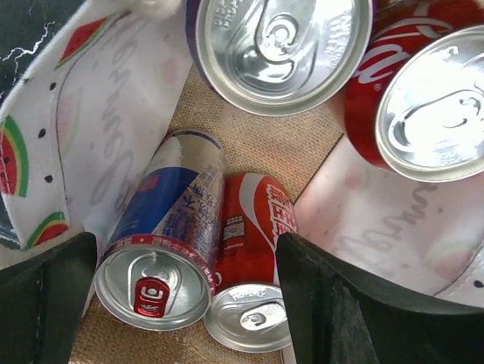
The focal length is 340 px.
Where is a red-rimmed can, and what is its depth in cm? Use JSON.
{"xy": [245, 315], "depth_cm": 17.8}
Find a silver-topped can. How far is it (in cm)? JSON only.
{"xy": [277, 50], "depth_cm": 11.0}
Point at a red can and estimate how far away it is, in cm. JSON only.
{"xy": [409, 26], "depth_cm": 11.1}
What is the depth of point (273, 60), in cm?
11.2
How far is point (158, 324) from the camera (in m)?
0.157
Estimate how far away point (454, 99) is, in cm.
11.2
